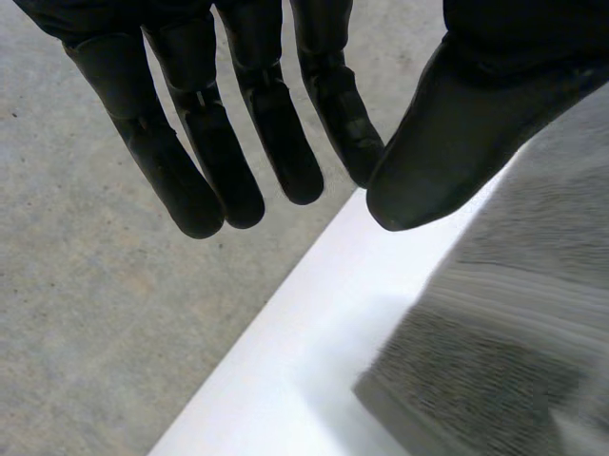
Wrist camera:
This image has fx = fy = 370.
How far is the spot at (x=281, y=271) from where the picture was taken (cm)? 53 cm
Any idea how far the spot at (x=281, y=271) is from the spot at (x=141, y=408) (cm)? 25 cm
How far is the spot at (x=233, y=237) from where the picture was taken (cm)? 51 cm
